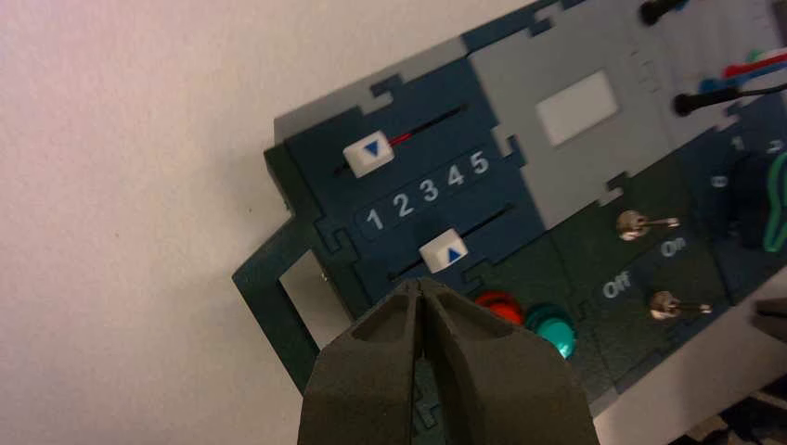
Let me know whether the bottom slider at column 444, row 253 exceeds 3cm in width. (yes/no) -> No
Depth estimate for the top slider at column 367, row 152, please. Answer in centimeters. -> 16.8cm
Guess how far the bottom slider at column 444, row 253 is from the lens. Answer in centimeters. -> 18.0cm
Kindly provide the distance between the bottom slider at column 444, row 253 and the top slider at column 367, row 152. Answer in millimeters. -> 56mm
